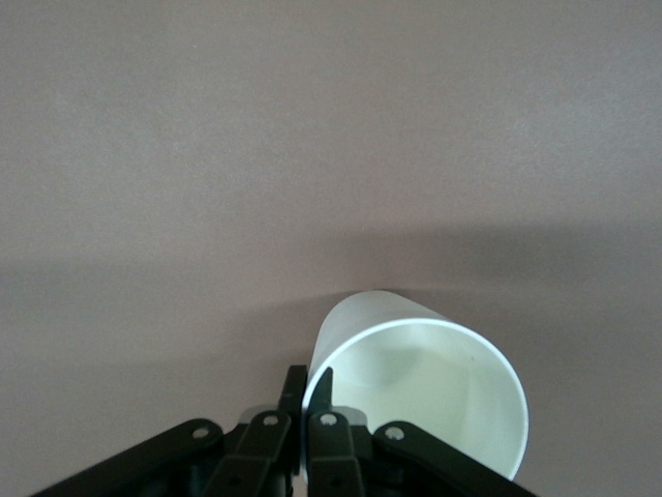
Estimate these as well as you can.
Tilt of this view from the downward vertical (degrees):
6
